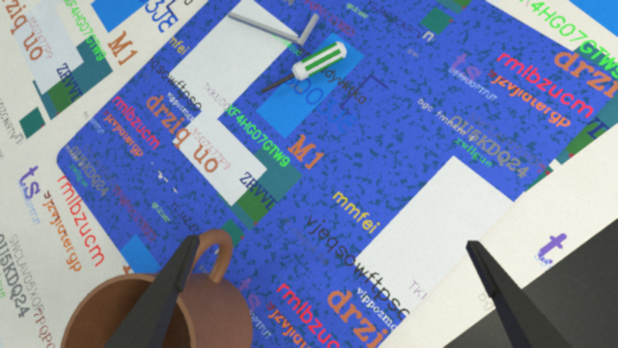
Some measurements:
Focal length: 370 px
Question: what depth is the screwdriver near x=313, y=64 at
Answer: It's about 30 cm away.

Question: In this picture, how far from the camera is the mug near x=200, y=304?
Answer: Close to 22 cm.

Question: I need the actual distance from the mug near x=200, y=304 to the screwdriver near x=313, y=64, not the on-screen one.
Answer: Just about 20 cm.

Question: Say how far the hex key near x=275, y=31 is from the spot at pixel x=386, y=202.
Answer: I'd say 18 cm.

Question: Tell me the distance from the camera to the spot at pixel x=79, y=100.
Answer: The camera is 37 cm from the spot at pixel x=79, y=100.

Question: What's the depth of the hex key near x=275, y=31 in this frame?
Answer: It's roughly 33 cm from the lens.

